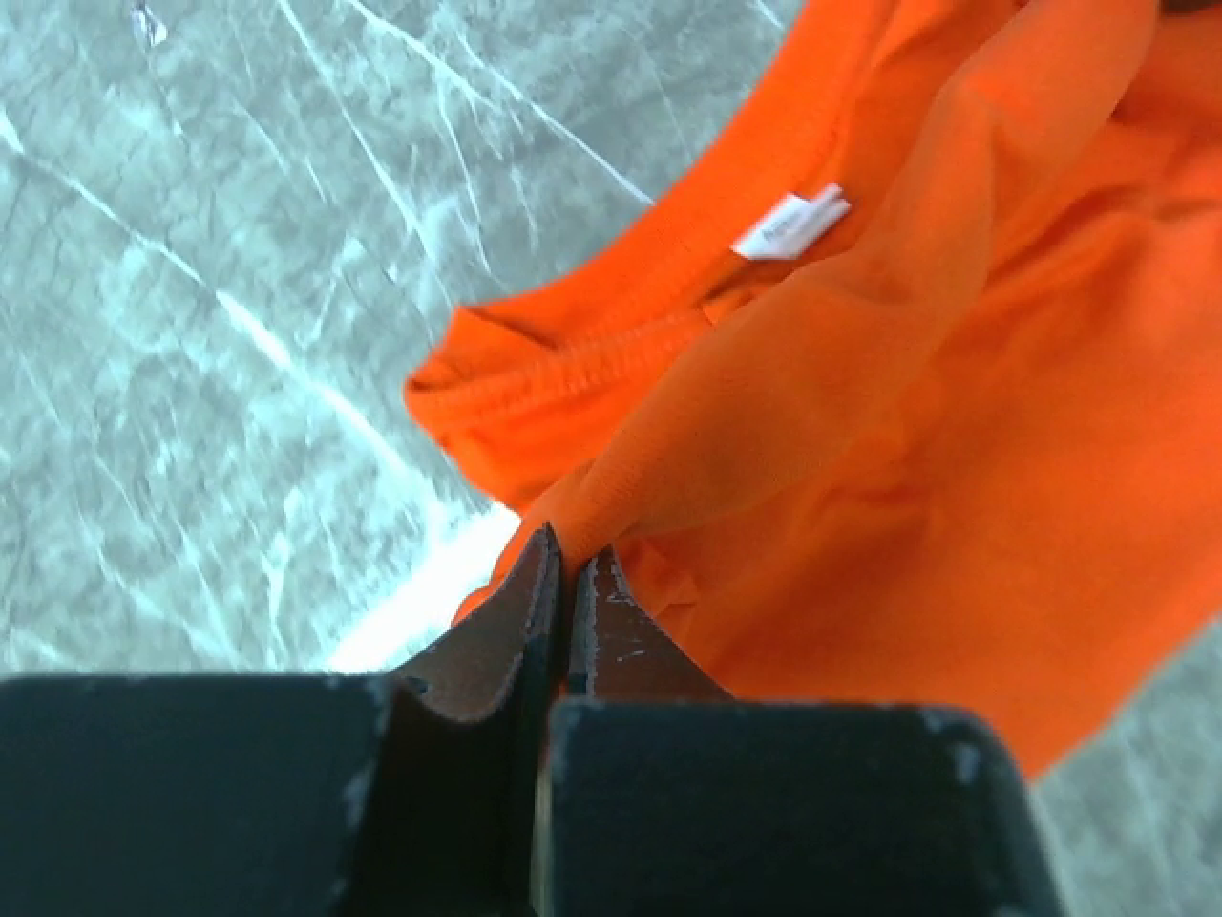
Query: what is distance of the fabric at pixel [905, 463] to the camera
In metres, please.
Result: 0.195 metres
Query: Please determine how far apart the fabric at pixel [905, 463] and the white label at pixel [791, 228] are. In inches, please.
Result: 2.8 inches
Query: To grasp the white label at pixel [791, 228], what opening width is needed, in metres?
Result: 0.014 metres
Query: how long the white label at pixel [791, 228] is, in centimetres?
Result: 2.8 centimetres
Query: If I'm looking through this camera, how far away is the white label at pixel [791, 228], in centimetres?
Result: 20.3 centimetres
